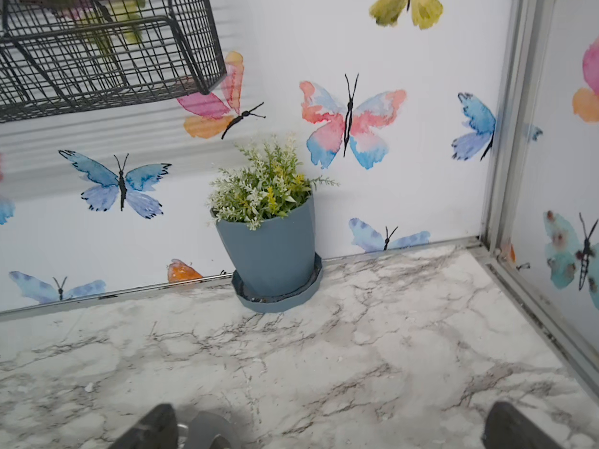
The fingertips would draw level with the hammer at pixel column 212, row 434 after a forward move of 0.13 m.
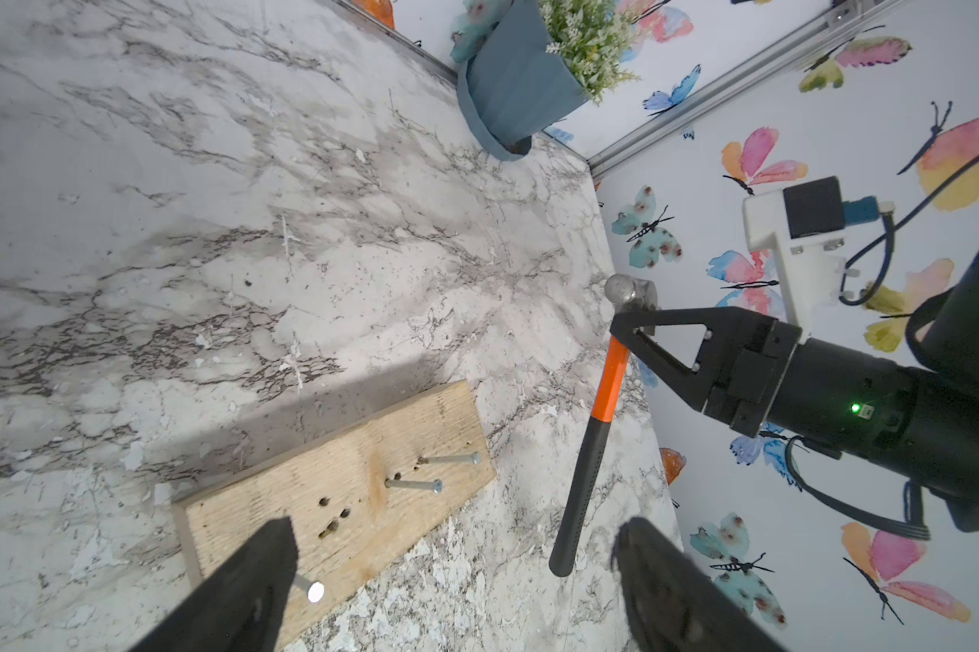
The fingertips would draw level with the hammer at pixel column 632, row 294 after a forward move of 0.18 m.
